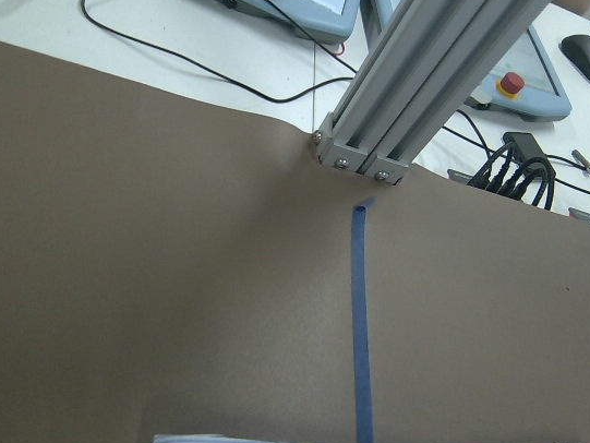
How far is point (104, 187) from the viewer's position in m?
0.284

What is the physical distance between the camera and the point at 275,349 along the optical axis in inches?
10.56

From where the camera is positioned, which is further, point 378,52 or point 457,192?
point 457,192

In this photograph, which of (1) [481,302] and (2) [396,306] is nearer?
(2) [396,306]

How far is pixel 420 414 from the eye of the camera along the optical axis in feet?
0.917

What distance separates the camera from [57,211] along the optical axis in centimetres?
26.6

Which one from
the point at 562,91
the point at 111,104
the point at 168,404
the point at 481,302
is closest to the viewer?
the point at 168,404

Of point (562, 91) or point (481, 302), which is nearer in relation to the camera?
point (481, 302)

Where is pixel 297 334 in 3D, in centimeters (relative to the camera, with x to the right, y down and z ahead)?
(0.1, 6.2, 27.7)

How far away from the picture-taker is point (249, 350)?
0.262 m

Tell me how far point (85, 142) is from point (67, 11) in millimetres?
264

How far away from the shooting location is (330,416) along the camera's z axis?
0.854ft

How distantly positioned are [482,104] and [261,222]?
0.448m

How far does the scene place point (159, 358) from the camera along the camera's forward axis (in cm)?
24.4

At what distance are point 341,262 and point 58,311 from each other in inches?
6.37

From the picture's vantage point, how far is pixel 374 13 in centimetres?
66.1

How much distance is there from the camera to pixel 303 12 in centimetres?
58.2

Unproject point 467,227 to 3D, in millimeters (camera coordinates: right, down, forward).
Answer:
(127, 5, 376)

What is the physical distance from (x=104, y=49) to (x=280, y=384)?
371mm

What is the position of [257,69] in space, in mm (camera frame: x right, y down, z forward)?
(-39, -162, 543)

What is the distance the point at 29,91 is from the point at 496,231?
1.090 feet

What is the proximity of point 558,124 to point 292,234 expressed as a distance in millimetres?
569

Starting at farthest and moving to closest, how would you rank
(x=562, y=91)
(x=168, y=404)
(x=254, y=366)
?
(x=562, y=91), (x=254, y=366), (x=168, y=404)
